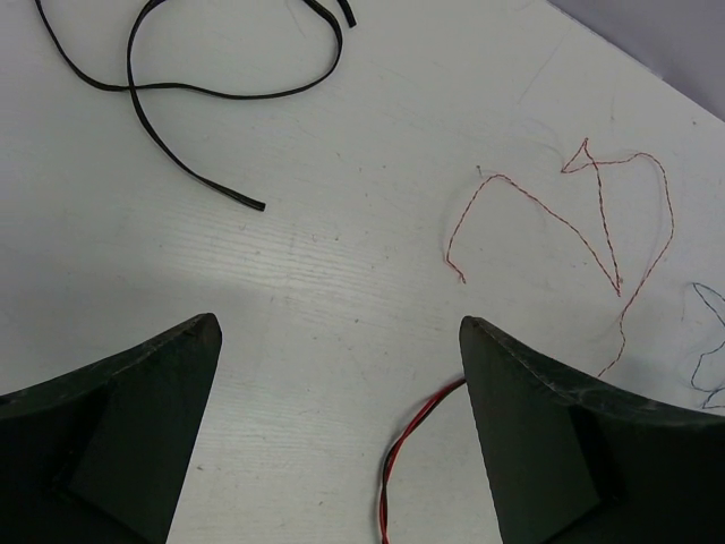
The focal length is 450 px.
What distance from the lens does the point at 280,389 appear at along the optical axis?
313 millimetres

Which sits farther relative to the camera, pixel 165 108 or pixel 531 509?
pixel 165 108

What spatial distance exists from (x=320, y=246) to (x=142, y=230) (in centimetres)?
11.7

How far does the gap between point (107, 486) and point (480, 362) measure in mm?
95

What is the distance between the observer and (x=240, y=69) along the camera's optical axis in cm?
29.3

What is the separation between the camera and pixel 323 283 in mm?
323

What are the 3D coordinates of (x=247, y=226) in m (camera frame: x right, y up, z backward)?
(-0.072, 0.034, -0.300)

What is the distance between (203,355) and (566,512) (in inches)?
4.12

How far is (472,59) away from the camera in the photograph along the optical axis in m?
0.37

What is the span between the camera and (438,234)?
36.0 cm

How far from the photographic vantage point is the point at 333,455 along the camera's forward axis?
0.33 m

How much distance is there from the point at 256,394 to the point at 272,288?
2.93 inches

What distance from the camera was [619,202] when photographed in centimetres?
44.4

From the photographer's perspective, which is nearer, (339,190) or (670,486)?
(670,486)

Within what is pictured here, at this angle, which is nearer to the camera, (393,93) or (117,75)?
(117,75)

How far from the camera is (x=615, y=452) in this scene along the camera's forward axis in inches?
2.38

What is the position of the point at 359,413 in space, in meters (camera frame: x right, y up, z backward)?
(0.004, -0.104, -0.339)
